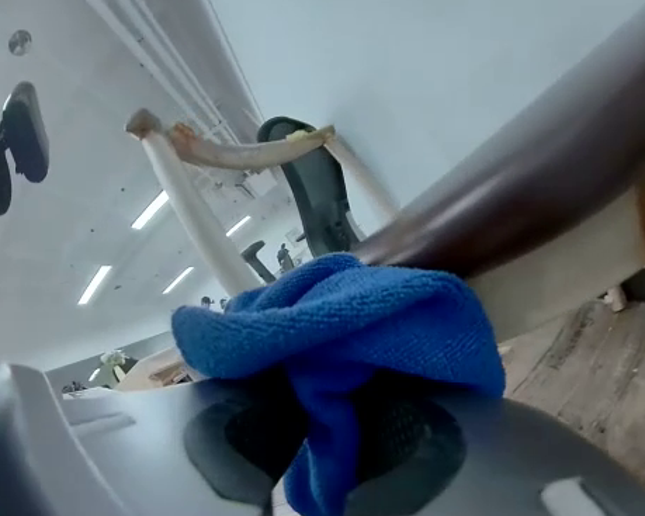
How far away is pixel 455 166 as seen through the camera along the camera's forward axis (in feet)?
1.563

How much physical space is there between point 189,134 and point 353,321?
0.294m

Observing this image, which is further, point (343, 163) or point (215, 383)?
point (343, 163)

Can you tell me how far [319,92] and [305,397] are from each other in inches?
41.50

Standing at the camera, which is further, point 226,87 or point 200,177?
point 200,177

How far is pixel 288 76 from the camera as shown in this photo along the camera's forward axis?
89.9cm

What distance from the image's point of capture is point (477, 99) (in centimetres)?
29.7

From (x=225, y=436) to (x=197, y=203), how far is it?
6.98 inches

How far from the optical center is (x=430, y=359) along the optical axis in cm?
6.6

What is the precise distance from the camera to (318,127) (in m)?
1.092

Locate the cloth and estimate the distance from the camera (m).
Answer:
(340, 325), 0.067 m

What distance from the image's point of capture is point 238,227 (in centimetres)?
538.9

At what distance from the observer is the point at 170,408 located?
0.049m

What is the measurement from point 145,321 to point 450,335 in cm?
699.4

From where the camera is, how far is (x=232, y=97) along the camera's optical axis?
100.19 inches

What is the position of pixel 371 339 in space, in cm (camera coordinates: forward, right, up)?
(7.1, 1.7, -2.9)

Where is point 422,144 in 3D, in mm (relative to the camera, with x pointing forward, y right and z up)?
(533, 283, 328)
